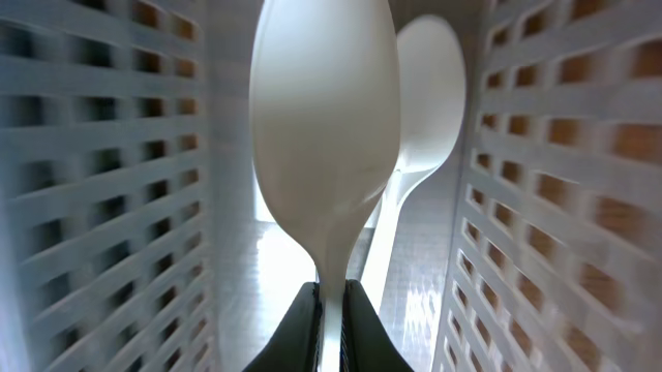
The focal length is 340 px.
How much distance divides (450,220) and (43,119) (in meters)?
0.136

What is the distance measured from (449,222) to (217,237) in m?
0.101

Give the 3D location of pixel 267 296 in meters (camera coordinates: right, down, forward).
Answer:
(-0.028, 0.052, 0.156)

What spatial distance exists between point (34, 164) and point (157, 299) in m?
0.063

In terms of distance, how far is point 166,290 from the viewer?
119 millimetres

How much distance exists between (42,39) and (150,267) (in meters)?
0.070

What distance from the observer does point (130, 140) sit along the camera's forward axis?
3.76 inches

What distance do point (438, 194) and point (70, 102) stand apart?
0.125m

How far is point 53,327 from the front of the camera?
76mm

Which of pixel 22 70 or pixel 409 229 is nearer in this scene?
pixel 22 70

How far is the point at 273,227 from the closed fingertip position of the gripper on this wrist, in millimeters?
60

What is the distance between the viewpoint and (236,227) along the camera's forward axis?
0.148 m

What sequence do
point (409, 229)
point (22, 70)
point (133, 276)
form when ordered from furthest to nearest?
point (409, 229) → point (133, 276) → point (22, 70)

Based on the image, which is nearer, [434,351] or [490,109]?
[490,109]

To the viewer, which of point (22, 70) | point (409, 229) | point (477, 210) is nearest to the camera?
point (22, 70)

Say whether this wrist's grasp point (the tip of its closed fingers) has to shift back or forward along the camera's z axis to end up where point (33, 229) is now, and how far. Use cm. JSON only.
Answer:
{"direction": "back", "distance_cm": 2.5}

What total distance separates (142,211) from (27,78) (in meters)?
0.047

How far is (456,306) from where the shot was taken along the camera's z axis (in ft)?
0.445

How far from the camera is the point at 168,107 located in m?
0.113

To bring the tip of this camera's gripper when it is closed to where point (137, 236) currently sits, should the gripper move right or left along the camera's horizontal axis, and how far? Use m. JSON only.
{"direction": "left", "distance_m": 0.058}

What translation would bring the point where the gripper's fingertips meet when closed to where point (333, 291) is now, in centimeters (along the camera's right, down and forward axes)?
(0.2, -0.6, -0.4)

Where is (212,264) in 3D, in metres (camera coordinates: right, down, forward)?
(-0.052, 0.036, 0.150)

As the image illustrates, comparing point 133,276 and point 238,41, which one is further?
point 238,41

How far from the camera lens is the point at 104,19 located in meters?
0.083

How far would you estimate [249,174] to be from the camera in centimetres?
14.2

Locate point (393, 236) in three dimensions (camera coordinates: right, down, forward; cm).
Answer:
(2.7, 2.1, 13.7)

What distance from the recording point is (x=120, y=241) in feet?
0.311
